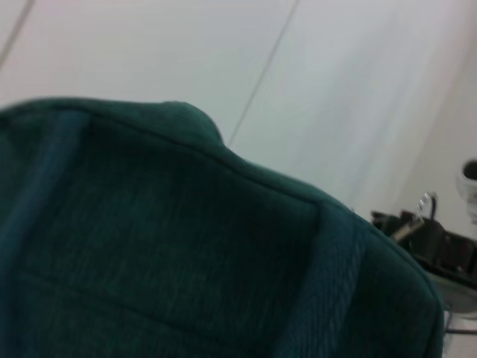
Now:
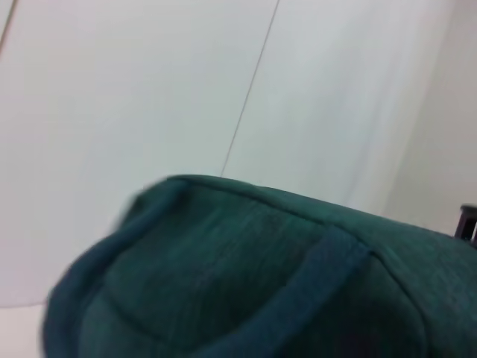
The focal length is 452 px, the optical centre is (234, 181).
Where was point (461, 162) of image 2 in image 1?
[461, 196]
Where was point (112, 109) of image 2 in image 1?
[120, 86]
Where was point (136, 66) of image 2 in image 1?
[147, 50]
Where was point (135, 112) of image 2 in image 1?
[142, 93]
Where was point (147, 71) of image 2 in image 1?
[157, 57]
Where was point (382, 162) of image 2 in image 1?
[382, 187]
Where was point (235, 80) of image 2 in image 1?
[242, 80]
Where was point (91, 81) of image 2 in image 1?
[104, 57]
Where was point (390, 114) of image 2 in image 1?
[393, 140]
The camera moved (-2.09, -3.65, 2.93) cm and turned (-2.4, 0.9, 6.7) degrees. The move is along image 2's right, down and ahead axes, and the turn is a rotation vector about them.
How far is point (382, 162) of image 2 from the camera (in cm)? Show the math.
Same point in image 1: (382, 187)
Lens distortion: small
Without the rotation = (382, 187) rotated by (2.4, -0.9, -6.7) degrees = (373, 151)
Disparity in y = 151 - 162 = -11 px
Pixels from centre = 151 - 181 = -30 px
Depth = (focal length × move down - pixels from centre × move ahead) / disparity = (452 × (-3.65) - (-30) × 2.93) / (-11) = (-1649.8 - (-87.9)) / (-11) = -1561.9 / (-11) = 142.0 cm
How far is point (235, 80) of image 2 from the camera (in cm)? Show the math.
Same point in image 1: (242, 80)
Lens distortion: small
Without the rotation = (242, 80) rotated by (2.4, -0.9, -6.7) degrees = (222, 60)
Disparity in y = 60 - 80 = -20 px
Pixels from centre = 60 - 181 = -121 px
Depth = (focal length × move down - pixels from centre × move ahead) / disparity = (452 × (-3.65) - (-121) × 2.93) / (-20) = (-1649.8 - (-354.53)) / (-20) = -1295.27 / (-20) = 64.8 cm
